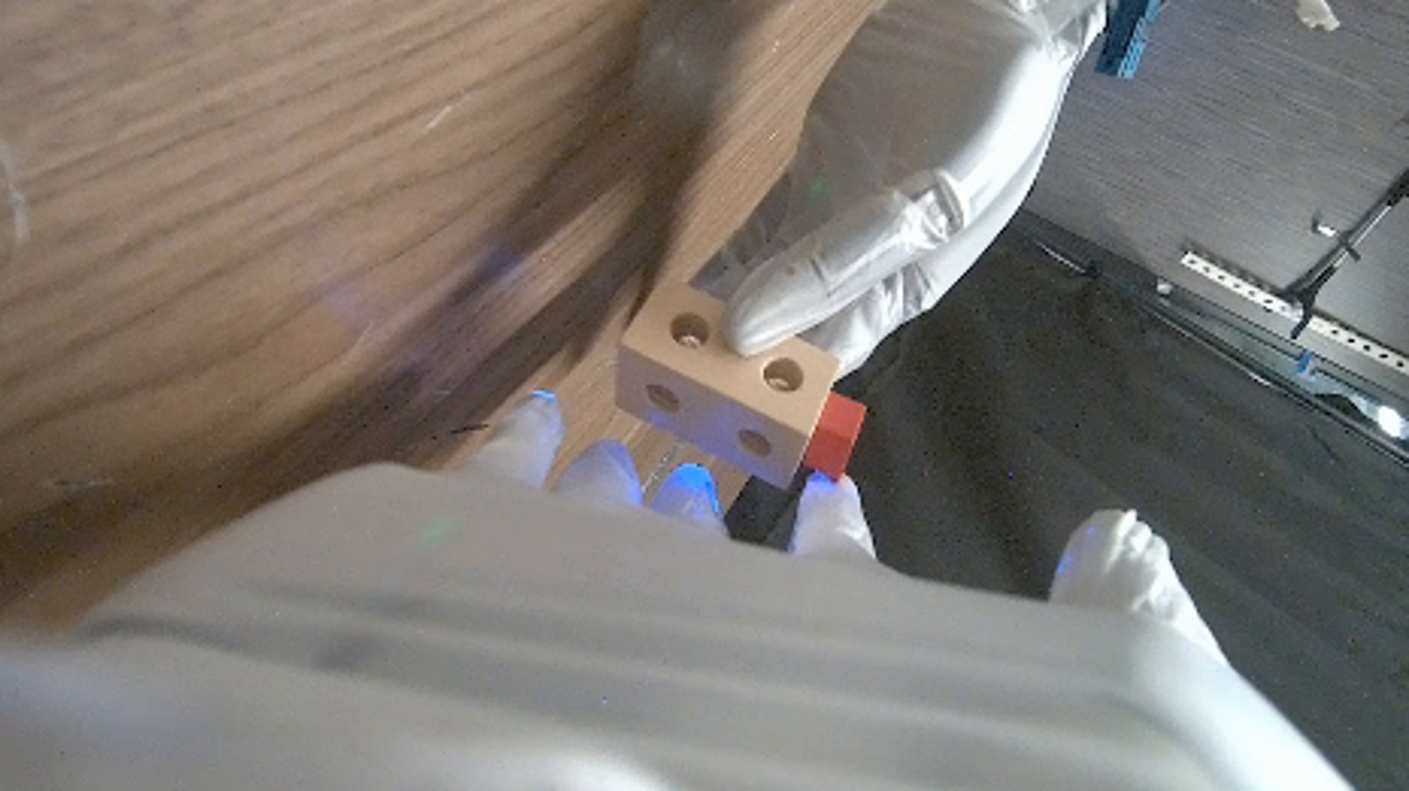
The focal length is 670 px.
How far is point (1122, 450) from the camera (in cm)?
91.2
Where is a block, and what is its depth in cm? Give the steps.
Location: (737, 404)
Edge pixels: (624, 334), (815, 426)
Size in pixels = √((815 − 624)² + (426 − 334)²) = 212 px
Actual size ≈ 6.7 cm
Depth = focal length × actual size / size in pixels = 670 × 6.7 / 212 = 21.2 cm
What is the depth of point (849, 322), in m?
0.239
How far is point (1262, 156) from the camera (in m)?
1.811
